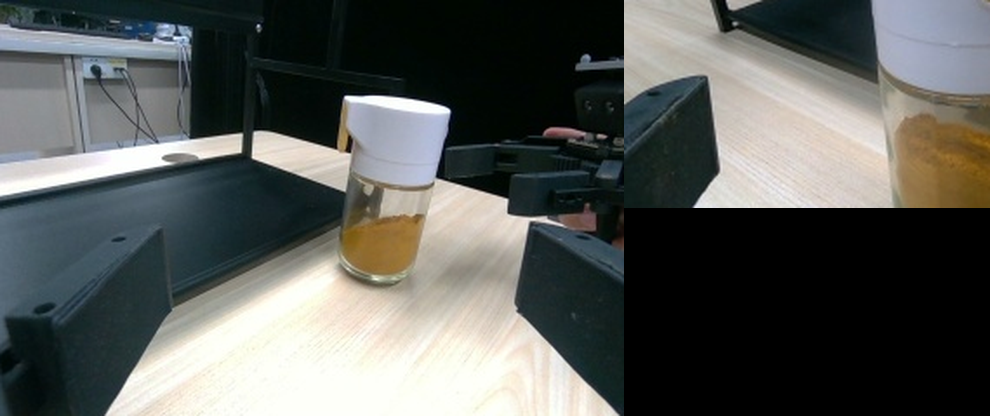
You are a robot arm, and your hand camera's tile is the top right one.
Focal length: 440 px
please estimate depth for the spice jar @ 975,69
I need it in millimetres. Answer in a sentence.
The spice jar @ 975,69 is at a depth of 98mm.

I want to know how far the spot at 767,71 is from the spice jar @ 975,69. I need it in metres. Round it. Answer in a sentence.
The segment joining the spot at 767,71 and the spice jar @ 975,69 has a length of 0.24m.

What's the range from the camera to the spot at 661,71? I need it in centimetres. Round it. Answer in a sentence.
The distance between the lens and the spot at 661,71 is 35cm.

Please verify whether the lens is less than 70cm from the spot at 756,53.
yes

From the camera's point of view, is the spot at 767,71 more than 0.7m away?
no

